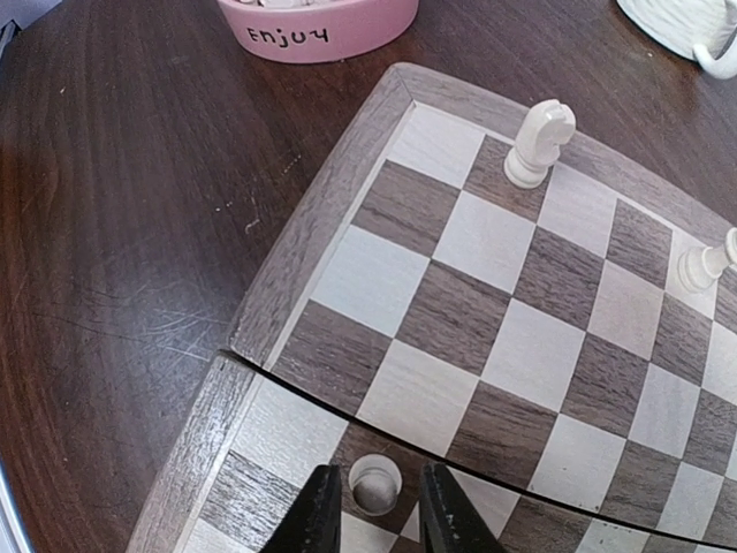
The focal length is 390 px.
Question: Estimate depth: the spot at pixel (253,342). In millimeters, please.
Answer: Looking through the camera, the spot at pixel (253,342) is about 124 millimeters away.

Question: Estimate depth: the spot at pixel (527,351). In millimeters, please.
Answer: Looking through the camera, the spot at pixel (527,351) is about 121 millimeters away.

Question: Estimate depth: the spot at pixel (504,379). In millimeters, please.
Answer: Looking through the camera, the spot at pixel (504,379) is about 118 millimeters away.

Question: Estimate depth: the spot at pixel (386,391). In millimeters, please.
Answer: Looking through the camera, the spot at pixel (386,391) is about 119 millimeters away.

